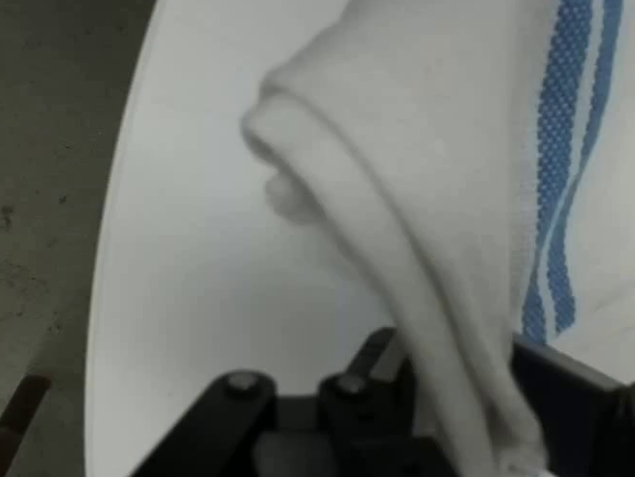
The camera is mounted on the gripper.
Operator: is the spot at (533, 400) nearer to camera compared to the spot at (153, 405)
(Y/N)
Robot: Y.
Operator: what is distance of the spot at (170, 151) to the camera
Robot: 8.9 in.
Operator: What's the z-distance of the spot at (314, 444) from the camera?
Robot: 4.4 in.
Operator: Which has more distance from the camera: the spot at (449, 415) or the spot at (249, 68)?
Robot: The spot at (249, 68).
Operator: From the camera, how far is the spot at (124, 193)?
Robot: 9.0 in.
